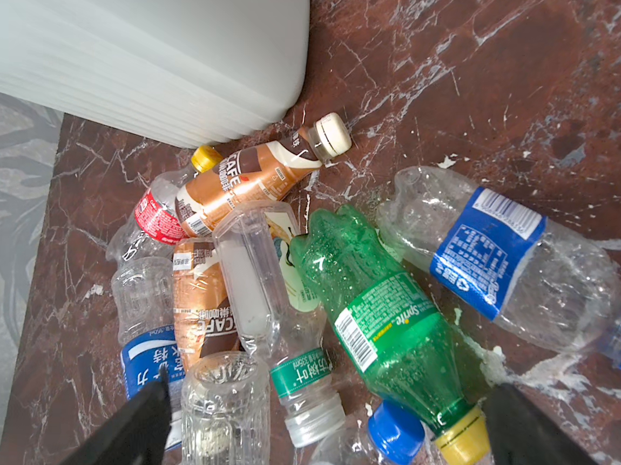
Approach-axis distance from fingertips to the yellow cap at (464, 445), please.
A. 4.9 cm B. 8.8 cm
A

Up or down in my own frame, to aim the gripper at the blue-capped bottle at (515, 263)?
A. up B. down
B

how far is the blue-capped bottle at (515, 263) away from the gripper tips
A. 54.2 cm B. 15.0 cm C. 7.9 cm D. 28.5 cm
B

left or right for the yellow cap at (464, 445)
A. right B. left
A

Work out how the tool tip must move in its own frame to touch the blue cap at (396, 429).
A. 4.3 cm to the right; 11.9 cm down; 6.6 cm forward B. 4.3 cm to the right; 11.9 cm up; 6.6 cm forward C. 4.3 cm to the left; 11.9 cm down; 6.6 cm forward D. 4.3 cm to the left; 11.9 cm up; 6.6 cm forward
A

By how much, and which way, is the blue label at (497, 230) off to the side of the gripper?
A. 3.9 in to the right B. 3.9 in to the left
A

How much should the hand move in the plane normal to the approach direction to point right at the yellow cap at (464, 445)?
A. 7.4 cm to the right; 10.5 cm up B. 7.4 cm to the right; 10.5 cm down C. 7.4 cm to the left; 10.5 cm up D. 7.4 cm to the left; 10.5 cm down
B

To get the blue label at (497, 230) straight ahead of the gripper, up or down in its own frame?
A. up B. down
B

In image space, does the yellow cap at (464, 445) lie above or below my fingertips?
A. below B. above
A

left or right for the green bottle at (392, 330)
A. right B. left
A

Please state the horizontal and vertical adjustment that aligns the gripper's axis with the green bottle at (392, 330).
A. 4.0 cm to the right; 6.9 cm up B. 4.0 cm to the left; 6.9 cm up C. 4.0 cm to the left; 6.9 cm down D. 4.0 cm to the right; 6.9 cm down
D

